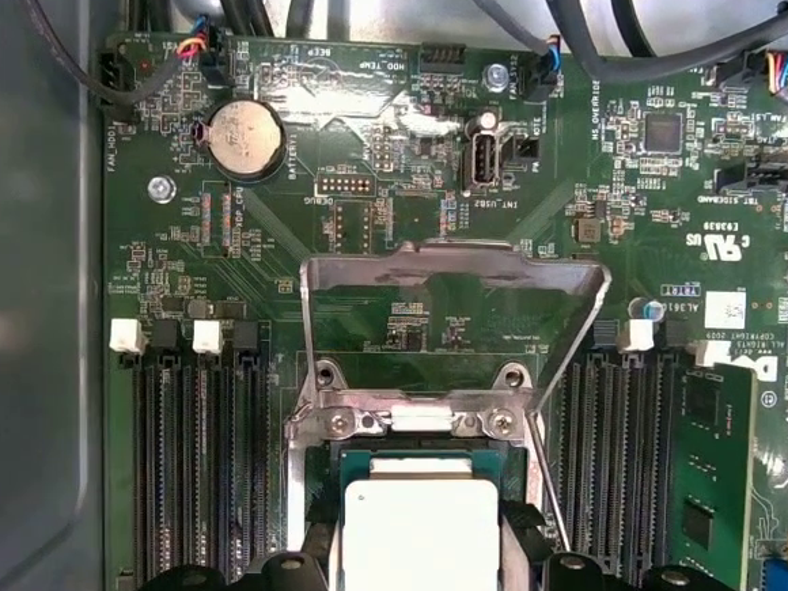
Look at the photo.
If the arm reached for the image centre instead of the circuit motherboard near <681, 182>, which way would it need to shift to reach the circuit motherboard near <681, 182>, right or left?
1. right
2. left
1. right
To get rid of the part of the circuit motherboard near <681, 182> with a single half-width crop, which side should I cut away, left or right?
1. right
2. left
1. right
